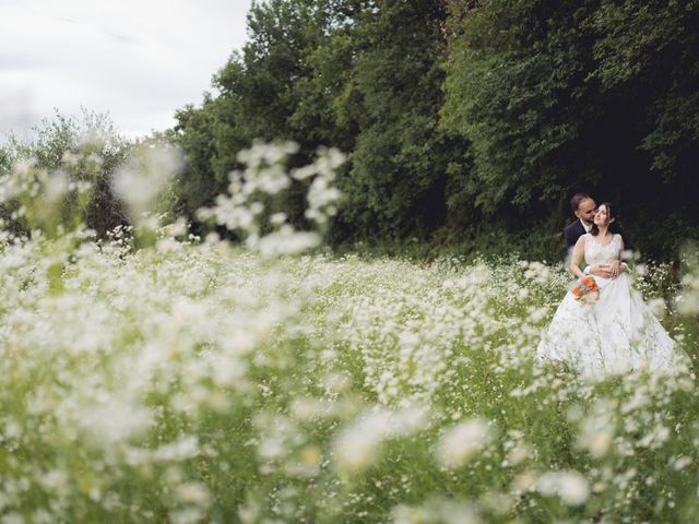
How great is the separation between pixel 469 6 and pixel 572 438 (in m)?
17.2

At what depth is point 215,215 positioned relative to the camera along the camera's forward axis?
430cm

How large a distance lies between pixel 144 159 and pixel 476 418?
309 cm

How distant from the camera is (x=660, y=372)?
3752mm

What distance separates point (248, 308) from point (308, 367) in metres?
1.07

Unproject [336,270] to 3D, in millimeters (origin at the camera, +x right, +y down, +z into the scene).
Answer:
(-259, 169, 12516)

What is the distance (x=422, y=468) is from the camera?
3.51 metres

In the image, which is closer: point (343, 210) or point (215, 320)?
point (215, 320)

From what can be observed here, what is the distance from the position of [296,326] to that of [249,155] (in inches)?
50.6

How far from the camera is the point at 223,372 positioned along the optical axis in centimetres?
354

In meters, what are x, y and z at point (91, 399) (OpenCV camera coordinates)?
(-1.33, 0.71, 3.13)

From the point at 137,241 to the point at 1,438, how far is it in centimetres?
842

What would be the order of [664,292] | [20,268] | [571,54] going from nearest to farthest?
1. [20,268]
2. [664,292]
3. [571,54]

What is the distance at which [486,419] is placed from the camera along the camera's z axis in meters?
4.39

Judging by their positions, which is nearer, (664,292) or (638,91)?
(664,292)

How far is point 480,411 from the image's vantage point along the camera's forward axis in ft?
15.4

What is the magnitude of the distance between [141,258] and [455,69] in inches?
497

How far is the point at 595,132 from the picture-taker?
14836 mm

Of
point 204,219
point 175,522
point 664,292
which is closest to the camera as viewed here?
point 175,522

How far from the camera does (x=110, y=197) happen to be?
23922mm

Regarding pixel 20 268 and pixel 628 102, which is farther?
pixel 628 102

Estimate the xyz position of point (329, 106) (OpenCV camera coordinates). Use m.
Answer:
(-1.03, -7.90, 30.78)

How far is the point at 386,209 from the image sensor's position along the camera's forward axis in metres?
27.9
